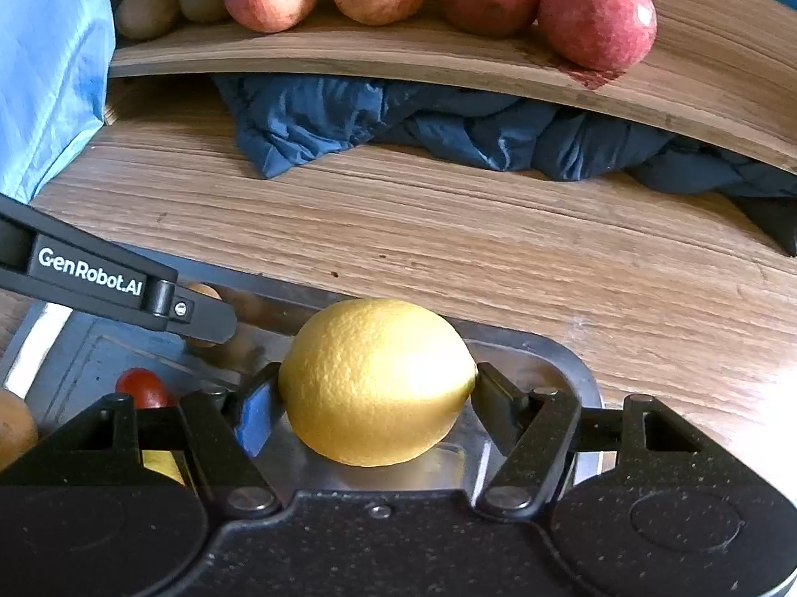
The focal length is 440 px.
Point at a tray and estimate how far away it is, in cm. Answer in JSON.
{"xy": [66, 358], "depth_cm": 20.9}
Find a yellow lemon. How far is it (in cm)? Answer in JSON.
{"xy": [376, 376], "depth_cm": 11.4}
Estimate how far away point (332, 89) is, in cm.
25.4
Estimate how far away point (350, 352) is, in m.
0.12
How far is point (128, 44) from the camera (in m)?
0.31
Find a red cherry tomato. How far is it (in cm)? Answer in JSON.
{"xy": [147, 392], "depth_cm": 17.5}
